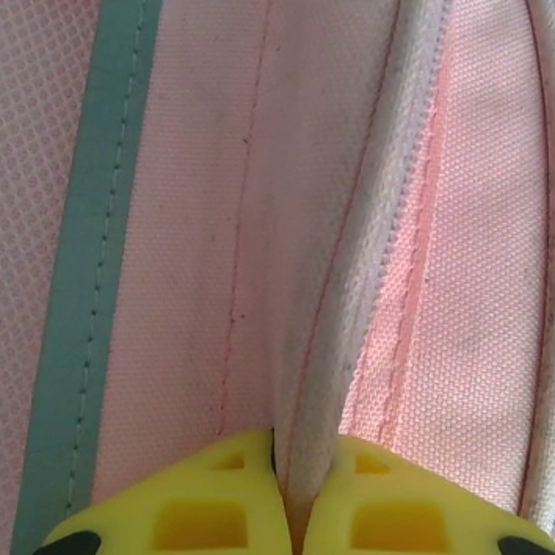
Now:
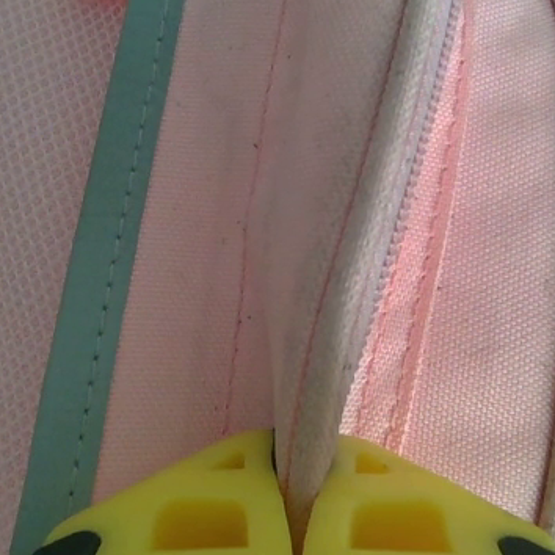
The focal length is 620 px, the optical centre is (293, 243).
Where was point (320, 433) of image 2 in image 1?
moved
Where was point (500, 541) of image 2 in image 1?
on the gripper
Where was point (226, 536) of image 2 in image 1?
on the gripper
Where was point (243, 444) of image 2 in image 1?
on the gripper
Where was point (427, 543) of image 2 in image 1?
on the gripper
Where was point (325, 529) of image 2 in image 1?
on the gripper
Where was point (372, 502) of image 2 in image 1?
on the gripper
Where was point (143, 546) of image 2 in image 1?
on the gripper
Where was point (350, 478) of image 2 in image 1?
on the gripper
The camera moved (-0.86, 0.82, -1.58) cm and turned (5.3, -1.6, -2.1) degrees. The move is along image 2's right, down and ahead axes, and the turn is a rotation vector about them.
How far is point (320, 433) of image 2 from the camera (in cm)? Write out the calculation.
Match in image 1: it moved, so can't triangulate
Depth by eye ≈ 7.6 cm
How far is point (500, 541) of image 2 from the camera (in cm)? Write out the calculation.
Match in image 1: it moves with the camera, so can't triangulate
Depth by eye ≈ 6.3 cm
